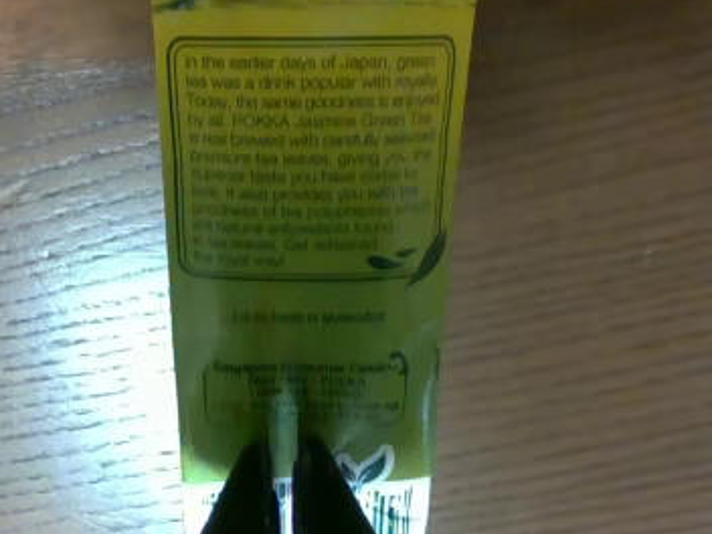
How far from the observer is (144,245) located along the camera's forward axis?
5.35 inches

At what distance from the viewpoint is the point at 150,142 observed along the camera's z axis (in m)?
0.128

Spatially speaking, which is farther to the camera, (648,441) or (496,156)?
(648,441)

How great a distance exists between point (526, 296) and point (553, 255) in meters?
0.011

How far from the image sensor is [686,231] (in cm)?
15.5

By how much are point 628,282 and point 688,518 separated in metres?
0.076

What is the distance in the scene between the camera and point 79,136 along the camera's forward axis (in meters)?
0.125

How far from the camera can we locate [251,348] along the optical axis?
0.275 ft

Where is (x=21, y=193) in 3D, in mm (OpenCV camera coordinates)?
(-69, -15, 127)

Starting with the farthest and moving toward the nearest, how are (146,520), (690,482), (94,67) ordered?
(690,482)
(146,520)
(94,67)

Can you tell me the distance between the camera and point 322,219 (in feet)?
0.259

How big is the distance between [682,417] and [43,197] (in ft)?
0.527

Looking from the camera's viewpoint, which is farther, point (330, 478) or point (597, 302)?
point (597, 302)

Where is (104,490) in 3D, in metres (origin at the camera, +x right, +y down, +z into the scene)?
(-0.063, 0.056, 0.158)

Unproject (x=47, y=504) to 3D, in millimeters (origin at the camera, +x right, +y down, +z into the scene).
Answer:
(-78, 60, 157)

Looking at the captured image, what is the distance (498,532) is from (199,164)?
146mm

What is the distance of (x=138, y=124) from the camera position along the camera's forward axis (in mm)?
126

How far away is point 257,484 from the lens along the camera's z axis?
0.254 feet

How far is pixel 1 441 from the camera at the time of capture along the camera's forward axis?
5.85 inches

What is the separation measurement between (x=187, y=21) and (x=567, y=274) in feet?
0.364

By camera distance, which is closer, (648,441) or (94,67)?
(94,67)

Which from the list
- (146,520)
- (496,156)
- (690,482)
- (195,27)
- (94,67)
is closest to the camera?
(195,27)

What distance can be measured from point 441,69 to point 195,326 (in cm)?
4.3
